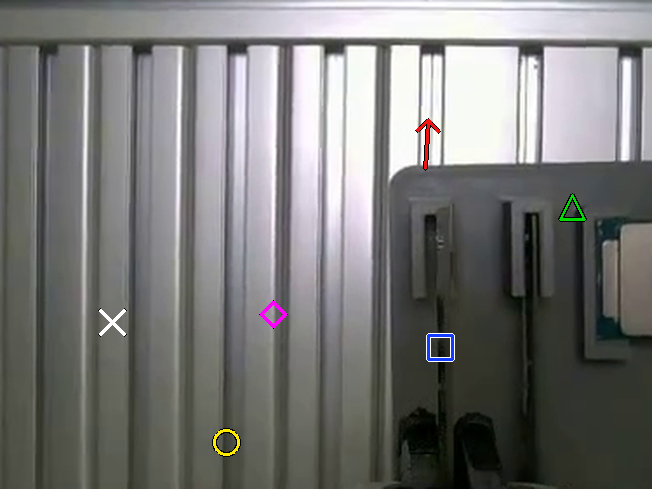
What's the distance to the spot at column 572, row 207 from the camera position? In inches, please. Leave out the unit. 10.2
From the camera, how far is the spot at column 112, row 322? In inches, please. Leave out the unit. 11.5
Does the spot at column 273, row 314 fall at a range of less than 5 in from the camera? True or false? False
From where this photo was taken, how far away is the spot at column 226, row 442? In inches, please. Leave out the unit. 11.3
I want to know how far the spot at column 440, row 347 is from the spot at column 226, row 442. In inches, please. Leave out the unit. 3.8
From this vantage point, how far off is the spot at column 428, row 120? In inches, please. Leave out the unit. 10.8
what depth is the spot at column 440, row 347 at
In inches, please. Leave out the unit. 10.3
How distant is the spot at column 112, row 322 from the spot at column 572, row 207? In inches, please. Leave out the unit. 7.6
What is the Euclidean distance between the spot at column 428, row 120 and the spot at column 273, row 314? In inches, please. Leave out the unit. 4.0
